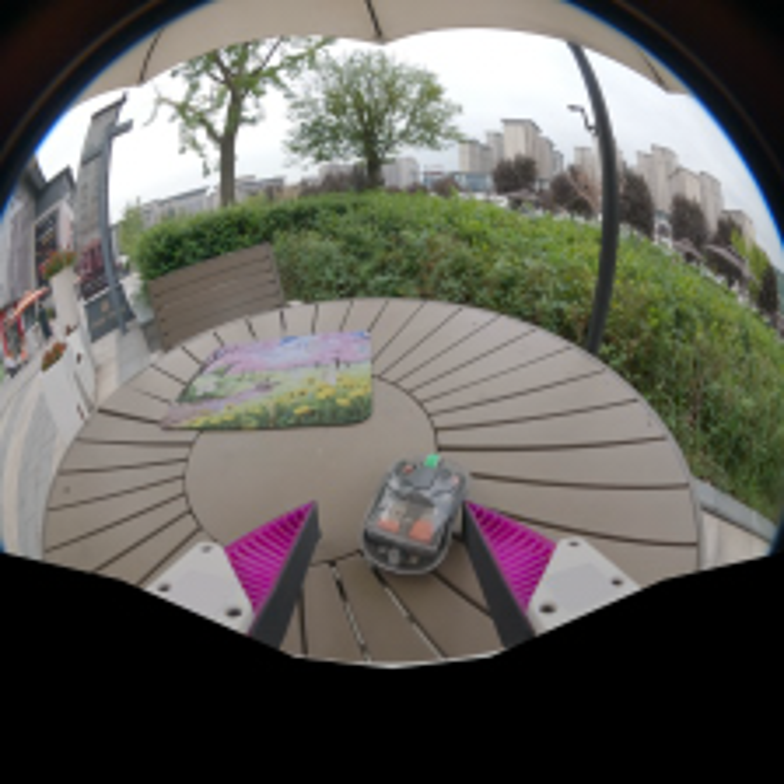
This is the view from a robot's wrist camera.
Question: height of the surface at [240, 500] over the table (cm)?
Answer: 0.0 centimetres.

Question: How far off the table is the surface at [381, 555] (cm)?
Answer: 2.6 centimetres.

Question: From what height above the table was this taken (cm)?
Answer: 20.2 centimetres.

